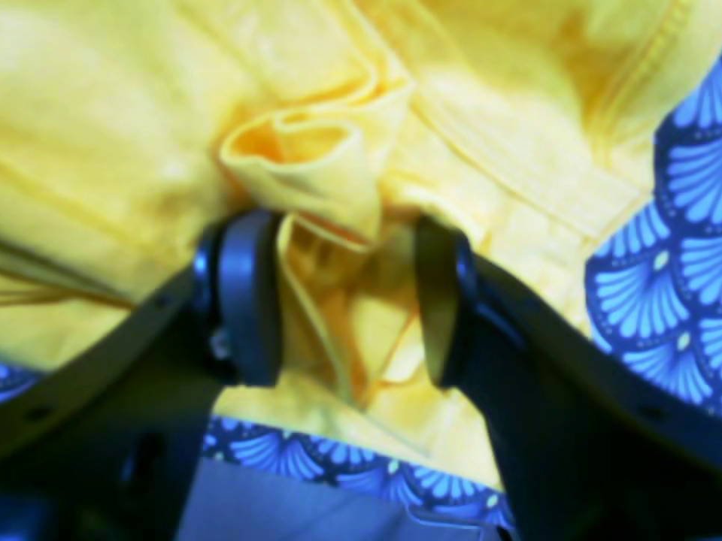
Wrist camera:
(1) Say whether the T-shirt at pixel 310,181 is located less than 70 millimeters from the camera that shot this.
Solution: Nope.
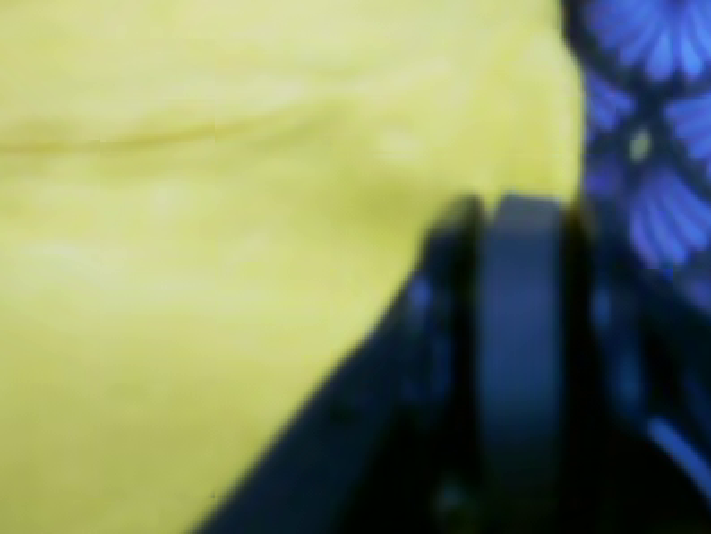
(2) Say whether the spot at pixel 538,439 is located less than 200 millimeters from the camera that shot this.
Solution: Yep.
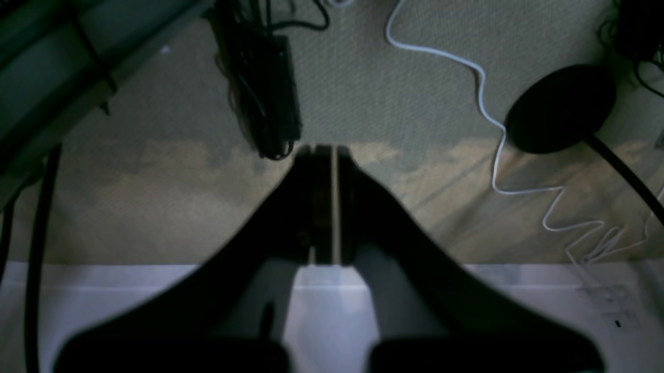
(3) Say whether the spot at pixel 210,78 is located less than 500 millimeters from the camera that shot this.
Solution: Yep.
